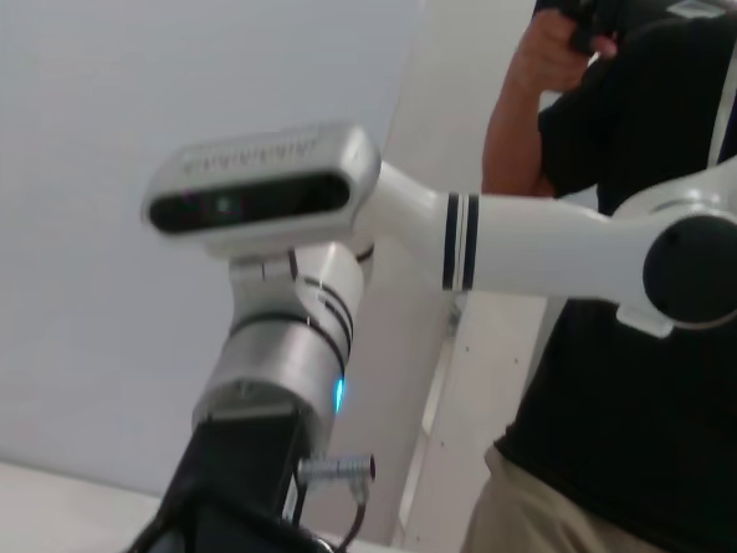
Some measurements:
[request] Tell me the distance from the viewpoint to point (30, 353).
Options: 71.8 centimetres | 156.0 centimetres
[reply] 71.8 centimetres
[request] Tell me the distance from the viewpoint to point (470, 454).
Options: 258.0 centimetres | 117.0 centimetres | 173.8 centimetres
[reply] 173.8 centimetres
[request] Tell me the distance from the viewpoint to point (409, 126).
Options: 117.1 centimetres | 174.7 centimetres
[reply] 174.7 centimetres
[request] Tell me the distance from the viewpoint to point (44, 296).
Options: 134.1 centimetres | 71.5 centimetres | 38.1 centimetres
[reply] 71.5 centimetres
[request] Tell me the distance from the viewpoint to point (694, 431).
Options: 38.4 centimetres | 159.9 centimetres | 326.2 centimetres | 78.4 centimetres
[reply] 78.4 centimetres
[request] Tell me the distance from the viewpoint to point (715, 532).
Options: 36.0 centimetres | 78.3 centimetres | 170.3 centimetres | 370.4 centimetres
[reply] 78.3 centimetres
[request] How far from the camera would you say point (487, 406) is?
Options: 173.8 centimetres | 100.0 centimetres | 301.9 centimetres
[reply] 173.8 centimetres
